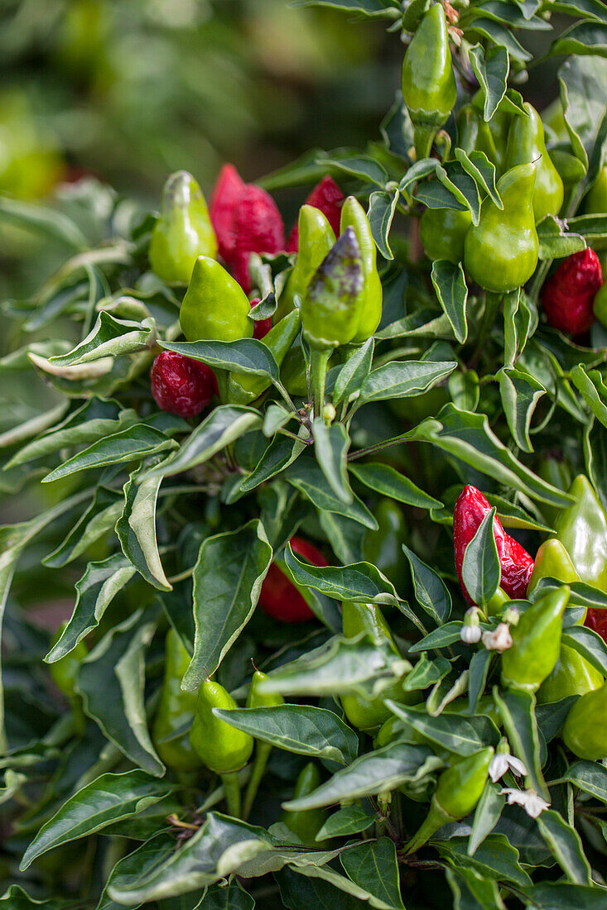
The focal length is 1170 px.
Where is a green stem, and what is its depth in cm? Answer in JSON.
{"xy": [256, 777], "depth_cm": 32.5}
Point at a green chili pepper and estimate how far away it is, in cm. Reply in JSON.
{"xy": [259, 744], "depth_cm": 32.7}
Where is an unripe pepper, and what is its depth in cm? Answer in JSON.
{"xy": [368, 270], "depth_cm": 28.3}
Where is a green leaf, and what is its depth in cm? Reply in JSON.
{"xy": [225, 595], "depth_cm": 31.0}
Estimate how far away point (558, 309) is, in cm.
33.8
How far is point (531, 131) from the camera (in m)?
0.31
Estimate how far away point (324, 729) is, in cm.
29.3
